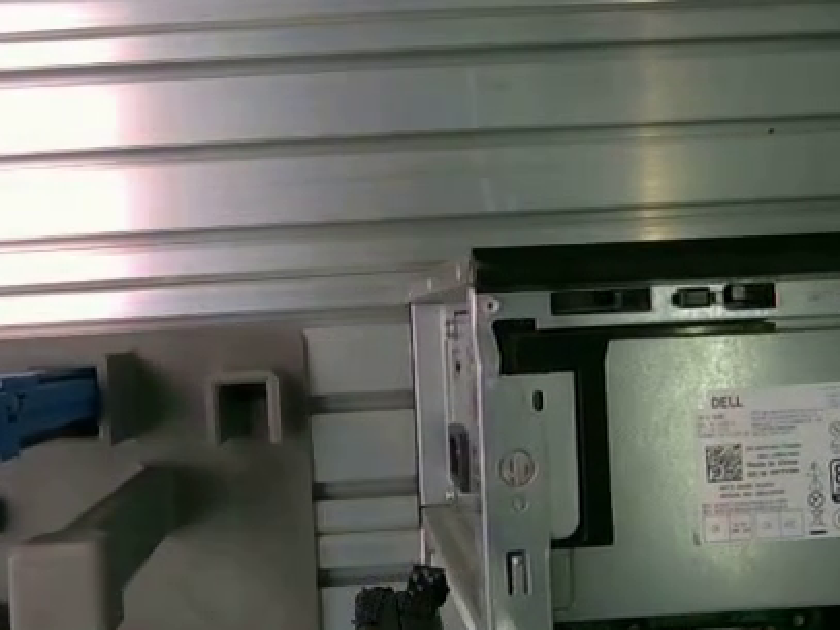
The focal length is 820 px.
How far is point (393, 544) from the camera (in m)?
0.38
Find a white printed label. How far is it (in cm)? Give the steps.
Pixel: (830, 459)
Opposite edges: (827, 386), (837, 536)
Apparent size = √((837 - 827)² + (536 - 386)²) = 150 px
Actual size ≈ 4.1 cm
Depth = focal length · actual size / apparent size = 820 · 4.1 / 150 = 22.4 cm
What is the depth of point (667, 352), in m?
0.22
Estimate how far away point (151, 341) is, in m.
0.37
